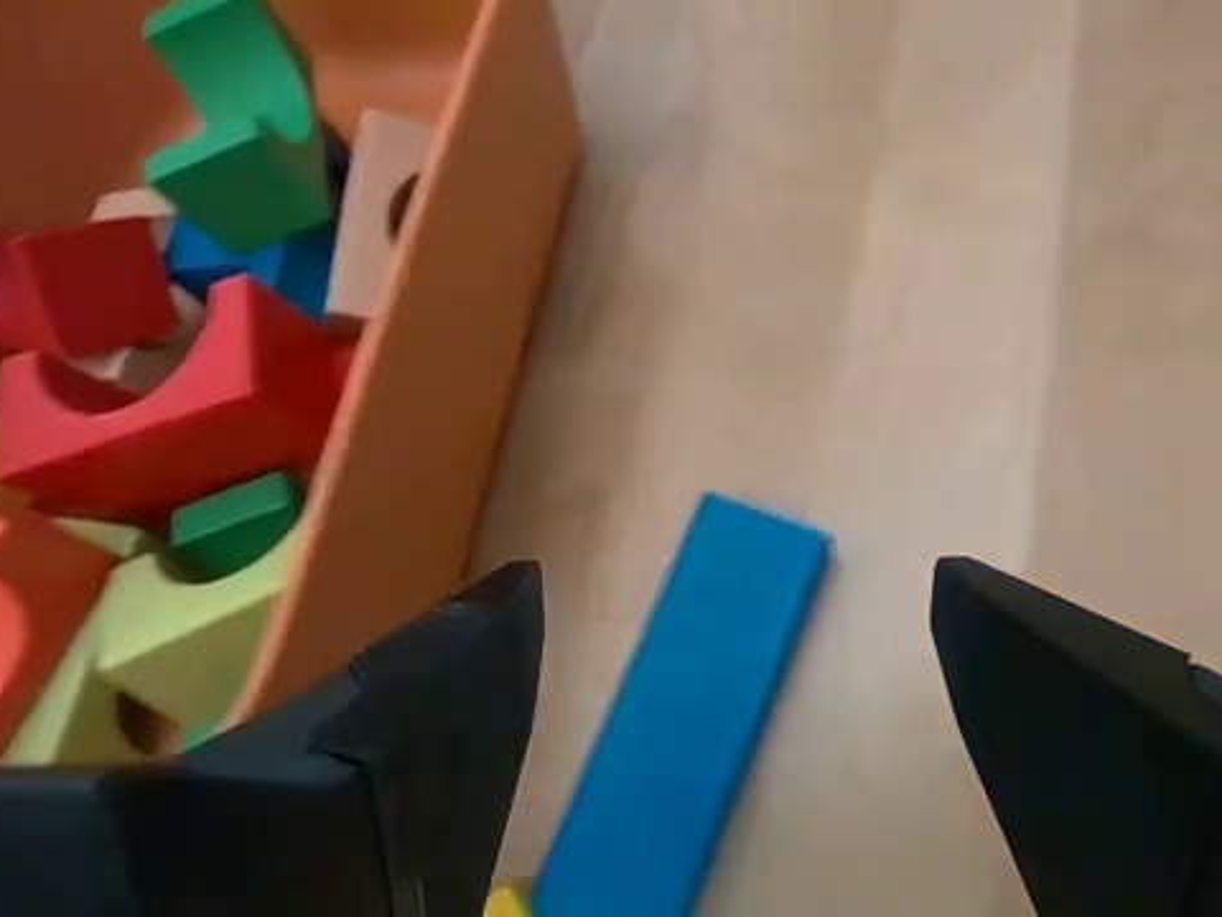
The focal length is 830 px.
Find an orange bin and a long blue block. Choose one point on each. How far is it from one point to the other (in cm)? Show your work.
Orange bin: at (426, 383), depth ≈ 15.3 cm
Long blue block: at (693, 701), depth ≈ 16.5 cm
Difference in the image plane ≈ 8.0 cm
Depth difference = 16.5 − 15.3 = 1.2 cm
Distance = √(difference in the image plane² + depth difference²) = √(8.0² + 1.2²) = 8.1 cm
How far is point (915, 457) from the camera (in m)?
0.185
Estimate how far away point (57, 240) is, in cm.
19.4
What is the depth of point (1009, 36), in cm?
22.1
